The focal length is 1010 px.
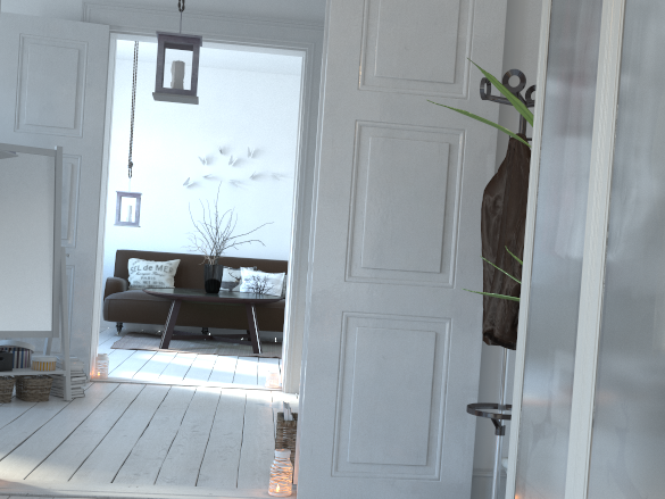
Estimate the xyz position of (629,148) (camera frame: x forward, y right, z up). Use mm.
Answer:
(3835, 1141, 390)

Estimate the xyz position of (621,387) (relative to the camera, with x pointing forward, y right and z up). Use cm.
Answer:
(372, 108, -52)

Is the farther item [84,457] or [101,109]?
[101,109]

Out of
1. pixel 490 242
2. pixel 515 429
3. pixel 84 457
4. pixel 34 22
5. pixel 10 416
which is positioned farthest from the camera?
pixel 34 22

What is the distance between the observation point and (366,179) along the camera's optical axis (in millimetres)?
3800

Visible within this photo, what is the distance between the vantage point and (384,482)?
3803mm

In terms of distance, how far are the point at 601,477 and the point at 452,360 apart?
70 centimetres

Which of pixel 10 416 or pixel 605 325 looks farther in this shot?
pixel 10 416

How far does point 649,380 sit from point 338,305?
3.82ft

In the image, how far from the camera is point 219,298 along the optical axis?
889cm

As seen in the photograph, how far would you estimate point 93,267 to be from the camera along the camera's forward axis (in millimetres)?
6711

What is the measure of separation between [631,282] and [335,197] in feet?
3.85

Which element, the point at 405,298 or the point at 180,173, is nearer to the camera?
the point at 405,298

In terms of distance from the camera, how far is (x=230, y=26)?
6.80 meters

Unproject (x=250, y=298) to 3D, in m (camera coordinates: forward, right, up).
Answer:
(9.10, -0.73, -0.44)

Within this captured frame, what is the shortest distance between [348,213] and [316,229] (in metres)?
0.13

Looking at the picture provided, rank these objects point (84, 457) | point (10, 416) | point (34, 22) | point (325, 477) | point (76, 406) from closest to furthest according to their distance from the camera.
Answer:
point (325, 477) < point (84, 457) < point (10, 416) < point (76, 406) < point (34, 22)

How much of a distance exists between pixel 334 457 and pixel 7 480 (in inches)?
51.0

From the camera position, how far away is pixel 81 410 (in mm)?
5676

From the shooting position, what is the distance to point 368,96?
379 centimetres

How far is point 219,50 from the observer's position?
9799 mm

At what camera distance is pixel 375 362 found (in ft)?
12.5

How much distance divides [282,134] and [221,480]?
22.9ft
